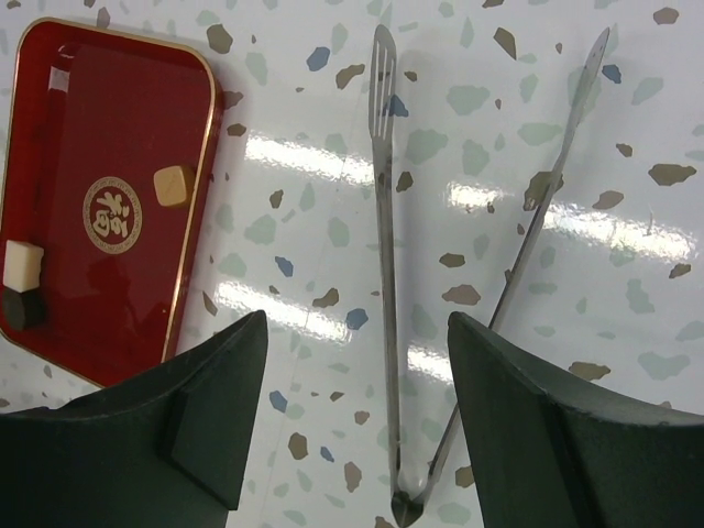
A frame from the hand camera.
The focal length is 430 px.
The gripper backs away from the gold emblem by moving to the right.
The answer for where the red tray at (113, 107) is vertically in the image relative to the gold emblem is up.
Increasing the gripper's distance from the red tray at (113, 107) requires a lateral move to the right.
